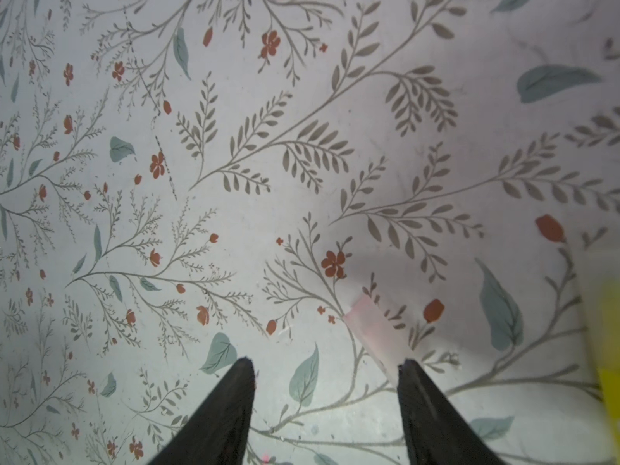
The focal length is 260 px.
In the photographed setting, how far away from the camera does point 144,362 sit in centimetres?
20.2

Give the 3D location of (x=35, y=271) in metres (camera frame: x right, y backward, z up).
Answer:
(-0.275, -0.281, -0.037)

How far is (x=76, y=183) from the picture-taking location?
9.31 inches

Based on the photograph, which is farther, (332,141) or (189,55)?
(189,55)

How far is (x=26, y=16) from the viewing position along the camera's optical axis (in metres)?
0.268

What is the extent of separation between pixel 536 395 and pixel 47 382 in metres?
0.396

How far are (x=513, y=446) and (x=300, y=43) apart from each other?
0.188 metres

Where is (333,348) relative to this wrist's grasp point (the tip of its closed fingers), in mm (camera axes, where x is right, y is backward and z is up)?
(7, -34, -5)

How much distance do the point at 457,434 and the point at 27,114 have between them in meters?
0.411

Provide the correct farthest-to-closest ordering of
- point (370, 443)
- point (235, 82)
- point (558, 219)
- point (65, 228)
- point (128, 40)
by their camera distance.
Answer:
point (65, 228)
point (128, 40)
point (235, 82)
point (370, 443)
point (558, 219)

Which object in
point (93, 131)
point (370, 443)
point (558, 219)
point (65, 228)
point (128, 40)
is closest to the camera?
point (558, 219)

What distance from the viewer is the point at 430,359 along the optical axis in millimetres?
108

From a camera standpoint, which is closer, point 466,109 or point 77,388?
point 466,109

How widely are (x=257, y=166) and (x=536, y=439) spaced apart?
0.164 meters

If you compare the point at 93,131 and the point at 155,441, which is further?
the point at 93,131

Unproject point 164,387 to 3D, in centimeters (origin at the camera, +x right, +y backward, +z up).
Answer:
(-10.1, -19.2, -10.2)

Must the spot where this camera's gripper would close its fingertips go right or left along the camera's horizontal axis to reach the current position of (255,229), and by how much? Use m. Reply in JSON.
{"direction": "left", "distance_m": 0.035}

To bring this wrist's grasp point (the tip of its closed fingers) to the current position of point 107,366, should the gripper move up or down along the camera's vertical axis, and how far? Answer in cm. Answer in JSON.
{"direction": "down", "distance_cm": 5.4}

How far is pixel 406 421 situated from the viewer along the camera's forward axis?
8.6 centimetres

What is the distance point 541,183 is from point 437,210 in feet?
0.116

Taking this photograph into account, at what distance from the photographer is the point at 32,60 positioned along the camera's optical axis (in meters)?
0.265

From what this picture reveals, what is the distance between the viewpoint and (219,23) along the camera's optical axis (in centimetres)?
15.4

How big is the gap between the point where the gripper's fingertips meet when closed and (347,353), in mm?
34

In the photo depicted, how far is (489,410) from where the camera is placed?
0.324 feet

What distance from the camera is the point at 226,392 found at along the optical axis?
77 mm

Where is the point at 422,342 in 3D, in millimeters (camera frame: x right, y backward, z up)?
(48, -109, -44)

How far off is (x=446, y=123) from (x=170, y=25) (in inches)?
7.27
